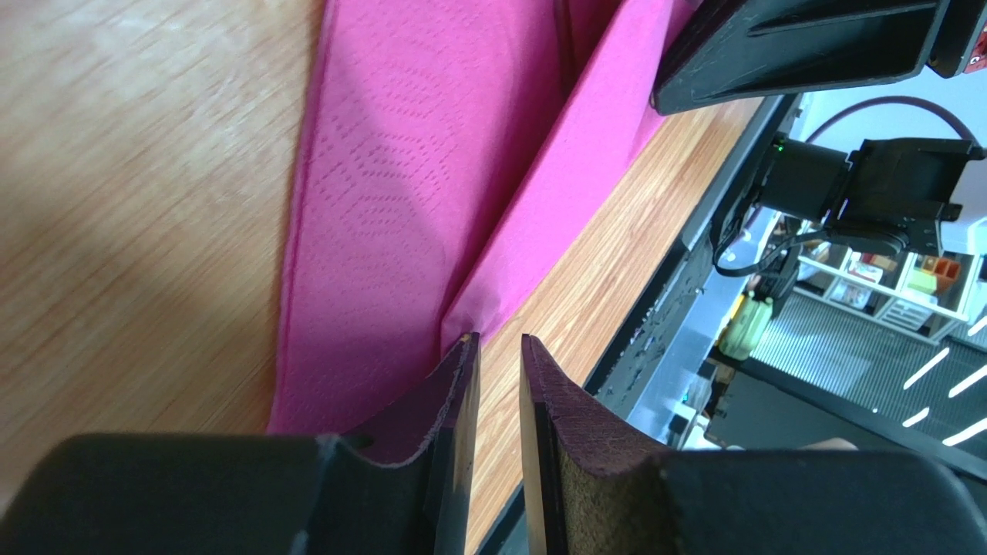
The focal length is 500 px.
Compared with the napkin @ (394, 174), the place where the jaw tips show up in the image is lower.
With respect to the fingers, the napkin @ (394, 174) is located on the left.
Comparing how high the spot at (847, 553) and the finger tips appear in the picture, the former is lower.
